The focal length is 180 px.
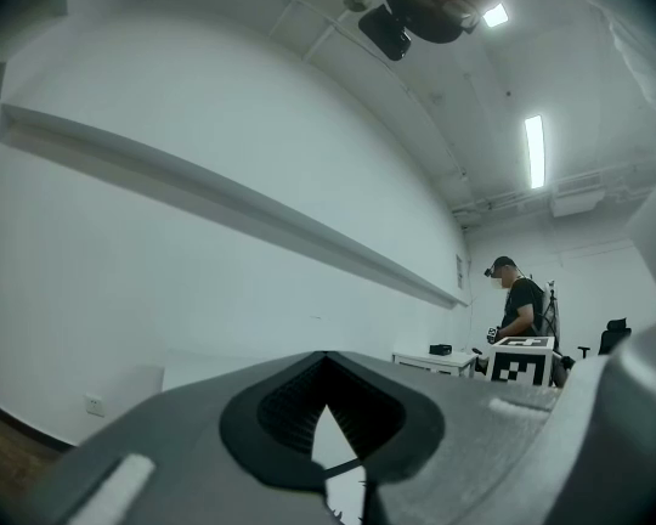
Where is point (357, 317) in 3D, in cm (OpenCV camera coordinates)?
(20.6, 38.1, 122.8)

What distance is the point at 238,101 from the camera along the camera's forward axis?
0.73m

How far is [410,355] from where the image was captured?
52.99 inches

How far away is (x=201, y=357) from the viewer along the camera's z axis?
552 millimetres

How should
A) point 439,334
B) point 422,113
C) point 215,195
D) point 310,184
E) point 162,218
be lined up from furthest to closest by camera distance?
point 439,334, point 422,113, point 310,184, point 215,195, point 162,218

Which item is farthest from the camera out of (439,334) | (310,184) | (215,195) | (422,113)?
(439,334)

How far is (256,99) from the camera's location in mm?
808

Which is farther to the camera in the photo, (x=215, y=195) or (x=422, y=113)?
(x=422, y=113)

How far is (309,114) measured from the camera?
1.05 metres

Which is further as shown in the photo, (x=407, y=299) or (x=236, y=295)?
(x=407, y=299)

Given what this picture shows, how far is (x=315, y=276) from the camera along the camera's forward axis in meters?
1.05

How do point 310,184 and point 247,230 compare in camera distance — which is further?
point 310,184

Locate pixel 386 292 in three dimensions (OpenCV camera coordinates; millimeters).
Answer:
(492, 249, 1488)

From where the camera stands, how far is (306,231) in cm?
105.3

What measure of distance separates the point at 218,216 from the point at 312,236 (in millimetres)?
533

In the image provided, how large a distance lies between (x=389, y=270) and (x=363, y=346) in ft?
2.23

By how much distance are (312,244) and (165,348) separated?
0.88m

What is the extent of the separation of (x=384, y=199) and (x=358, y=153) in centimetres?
43.2

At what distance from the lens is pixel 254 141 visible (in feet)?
2.56

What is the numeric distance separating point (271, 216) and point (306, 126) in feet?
2.19

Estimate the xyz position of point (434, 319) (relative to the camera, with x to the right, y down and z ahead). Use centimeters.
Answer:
(134.3, 71.6, 209.5)

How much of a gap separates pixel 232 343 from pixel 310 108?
1529mm

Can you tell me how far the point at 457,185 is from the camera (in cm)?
238.4
